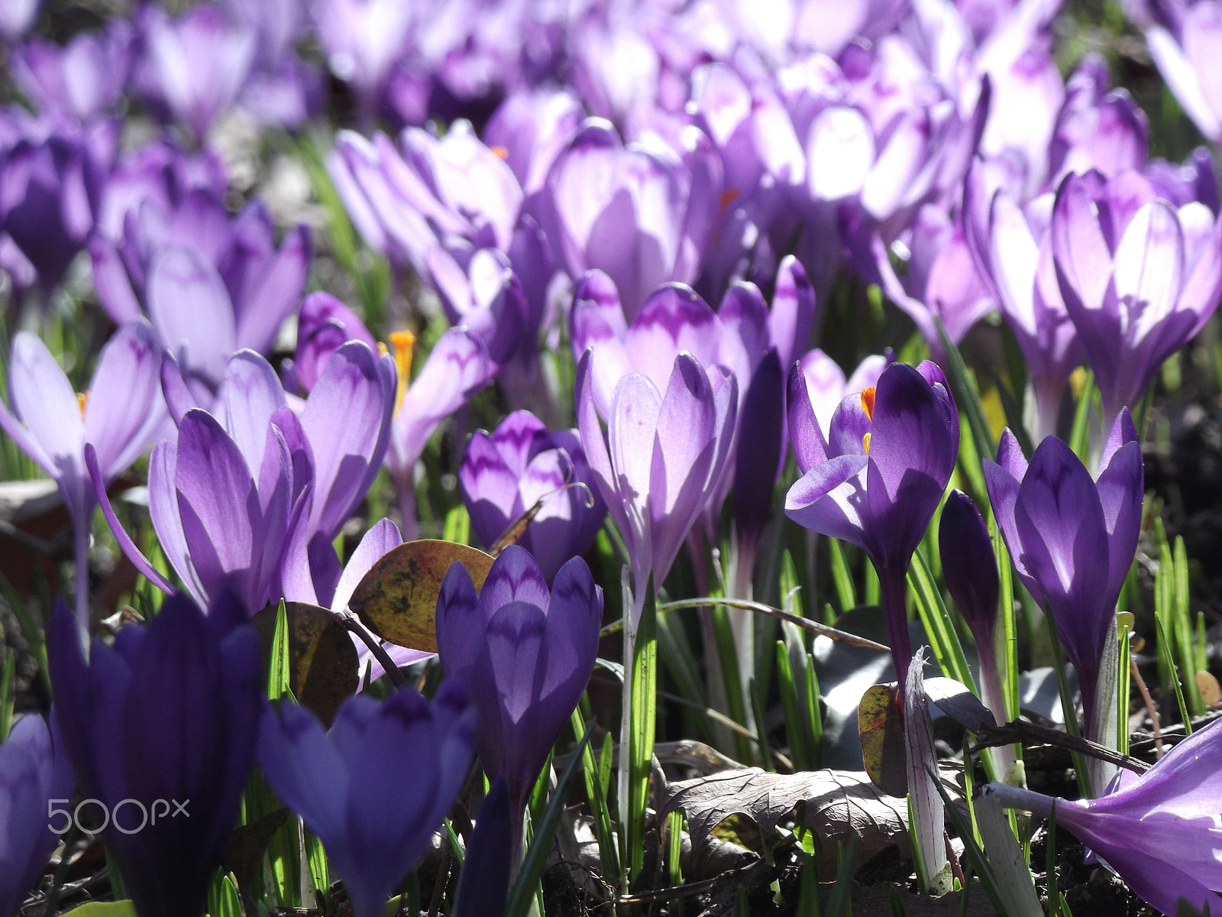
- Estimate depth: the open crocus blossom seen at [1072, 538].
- 42.1 centimetres
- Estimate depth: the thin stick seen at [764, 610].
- 48.2 centimetres
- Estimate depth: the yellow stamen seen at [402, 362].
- 58.7 centimetres
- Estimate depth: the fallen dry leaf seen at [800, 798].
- 46.2 centimetres
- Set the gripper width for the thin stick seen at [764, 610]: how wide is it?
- 0.2 centimetres
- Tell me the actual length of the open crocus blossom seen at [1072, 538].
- 7.0 centimetres
